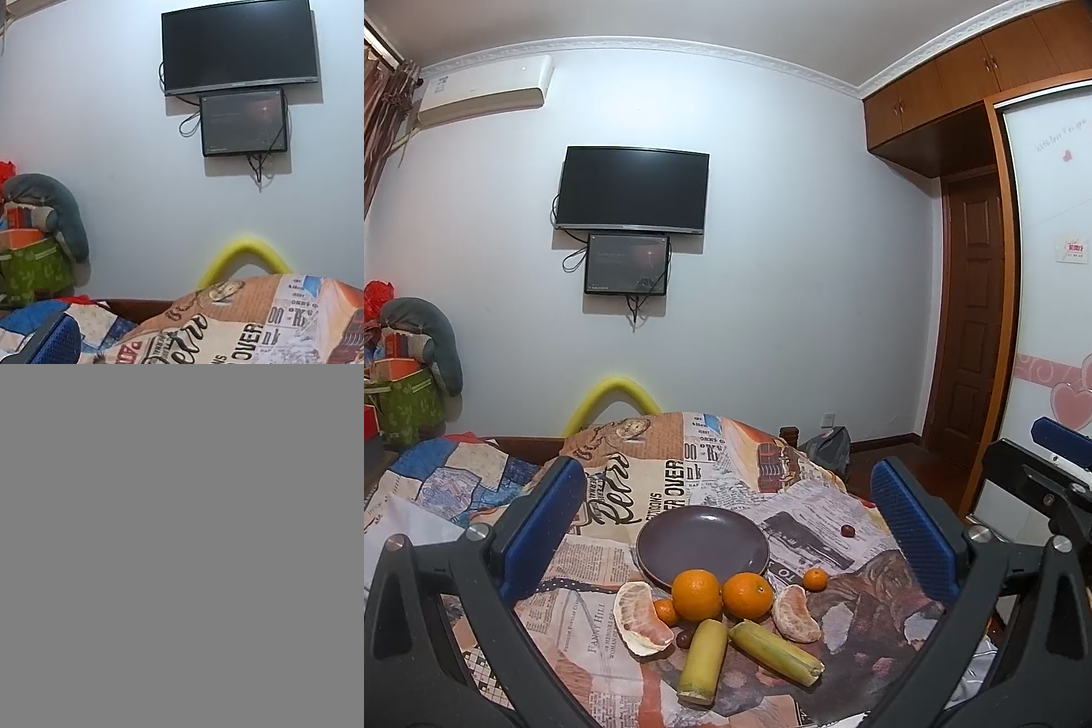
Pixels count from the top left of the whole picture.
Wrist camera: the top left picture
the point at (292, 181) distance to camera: 166.9 cm.
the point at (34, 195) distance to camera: 188.9 cm.
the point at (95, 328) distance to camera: 116.8 cm.
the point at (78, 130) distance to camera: 199.1 cm.
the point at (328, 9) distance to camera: 155.6 cm.
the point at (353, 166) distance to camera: 157.8 cm.
